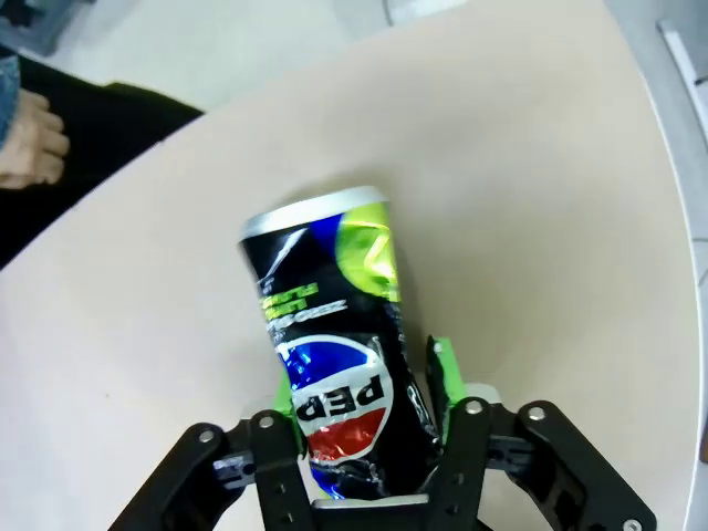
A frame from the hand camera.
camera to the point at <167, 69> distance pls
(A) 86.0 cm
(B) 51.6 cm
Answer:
(A)
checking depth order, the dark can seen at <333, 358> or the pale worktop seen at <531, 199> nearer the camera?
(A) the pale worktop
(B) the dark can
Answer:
(B)
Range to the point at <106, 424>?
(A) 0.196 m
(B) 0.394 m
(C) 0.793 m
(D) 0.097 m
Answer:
(A)
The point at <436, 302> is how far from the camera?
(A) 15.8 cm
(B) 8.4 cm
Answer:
(A)
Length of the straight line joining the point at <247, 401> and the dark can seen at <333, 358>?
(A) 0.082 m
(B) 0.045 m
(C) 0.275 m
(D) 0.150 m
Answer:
(A)
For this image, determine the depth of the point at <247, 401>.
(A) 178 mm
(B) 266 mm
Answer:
(A)
